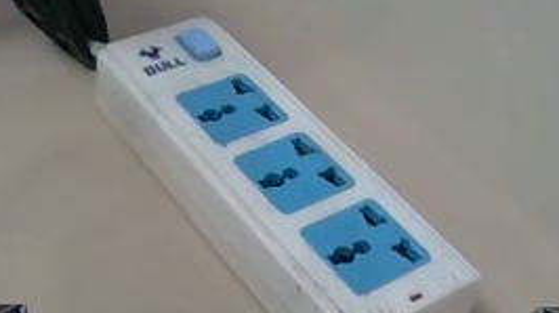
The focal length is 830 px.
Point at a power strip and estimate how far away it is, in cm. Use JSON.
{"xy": [356, 276], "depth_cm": 28.3}
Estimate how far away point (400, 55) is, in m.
0.432
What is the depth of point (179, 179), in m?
0.331
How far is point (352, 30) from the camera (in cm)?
44.3
